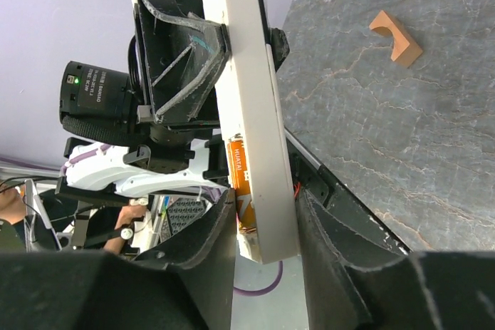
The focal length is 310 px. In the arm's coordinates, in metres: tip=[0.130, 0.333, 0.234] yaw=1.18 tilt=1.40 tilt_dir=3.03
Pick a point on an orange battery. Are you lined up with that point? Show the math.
Orange battery: pixel (236, 157)
Spot straight below the gripper: (494, 228)
Offset right in the image ≈ 0.000 m
Offset up in the image ≈ 0.016 m
Image right, in the arm's axes = (cos(yaw), sin(yaw)) = (cos(1.18), sin(1.18)) = (0.381, 0.925)
Image up, in the arm's axes = (-sin(yaw), cos(yaw)) = (-0.925, 0.381)
Move = offset right × image right + offset up × image up = 0.000 × (0.381, 0.925) + 0.016 × (-0.925, 0.381) = (-0.015, 0.006) m
Goal = tip + move = (0.130, 0.333) + (-0.015, 0.006) = (0.115, 0.339) m
Distance to move = √((-0.015)² + 0.006²) = 0.016 m
Lined up (within 0.02 m)? 0.016 < 0.02, so yes
